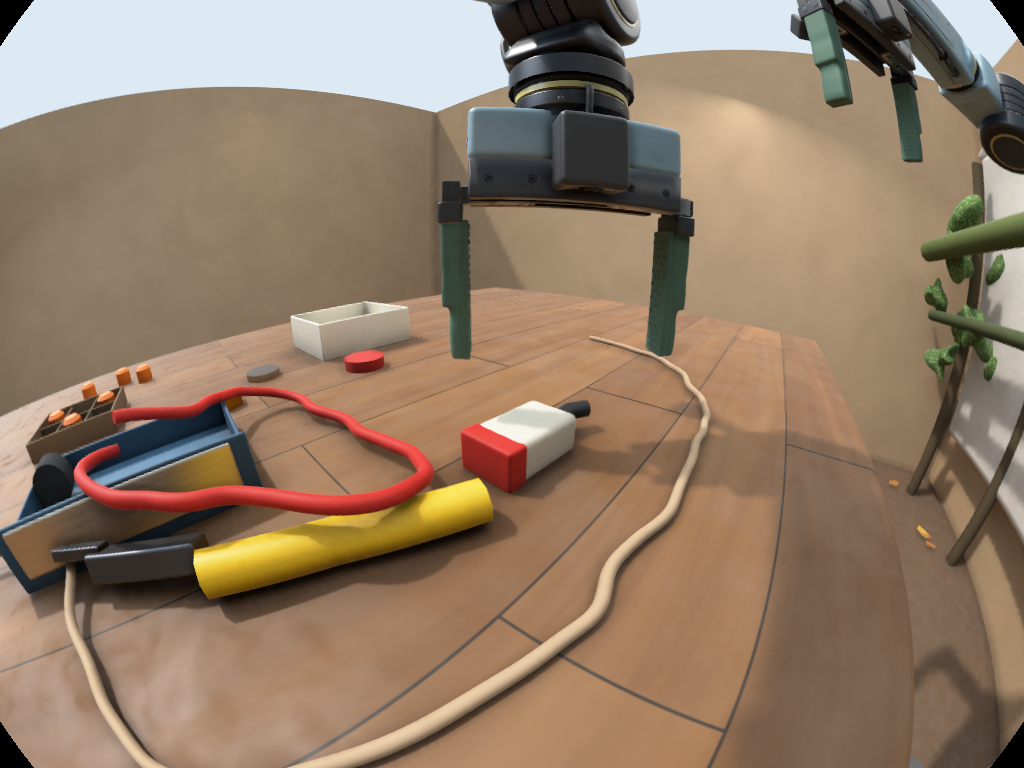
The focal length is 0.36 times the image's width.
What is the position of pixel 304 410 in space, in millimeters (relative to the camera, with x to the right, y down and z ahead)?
(-172, 22, 274)

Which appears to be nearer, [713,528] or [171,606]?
[171,606]

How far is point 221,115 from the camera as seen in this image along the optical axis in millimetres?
1472

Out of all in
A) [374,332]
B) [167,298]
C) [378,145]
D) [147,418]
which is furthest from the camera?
[378,145]

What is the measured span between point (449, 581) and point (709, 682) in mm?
104

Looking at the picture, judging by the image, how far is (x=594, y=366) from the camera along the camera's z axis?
0.39m

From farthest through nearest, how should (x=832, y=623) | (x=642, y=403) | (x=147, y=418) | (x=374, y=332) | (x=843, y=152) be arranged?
(x=843, y=152)
(x=374, y=332)
(x=642, y=403)
(x=147, y=418)
(x=832, y=623)

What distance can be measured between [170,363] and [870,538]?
797 mm

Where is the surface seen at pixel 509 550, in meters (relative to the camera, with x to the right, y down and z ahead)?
(-0.001, 0.072, 0.148)

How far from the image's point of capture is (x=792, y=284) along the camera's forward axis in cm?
156.7

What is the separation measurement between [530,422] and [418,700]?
6.01 inches

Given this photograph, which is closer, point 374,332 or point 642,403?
point 642,403

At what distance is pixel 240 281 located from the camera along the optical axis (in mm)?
2022

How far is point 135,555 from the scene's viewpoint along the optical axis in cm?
8.2

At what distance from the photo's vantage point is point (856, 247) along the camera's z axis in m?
1.25

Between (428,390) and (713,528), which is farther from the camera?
(428,390)

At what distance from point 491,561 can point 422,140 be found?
11.884ft

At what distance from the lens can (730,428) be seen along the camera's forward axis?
249 mm

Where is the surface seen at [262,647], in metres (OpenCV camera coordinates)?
(-0.089, 0.094, 0.087)

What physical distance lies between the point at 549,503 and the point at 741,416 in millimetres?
198

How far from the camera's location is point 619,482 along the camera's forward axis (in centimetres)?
19.4

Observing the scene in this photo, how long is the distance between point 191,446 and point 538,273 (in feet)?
8.64

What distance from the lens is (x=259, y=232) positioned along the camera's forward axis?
202.8 centimetres
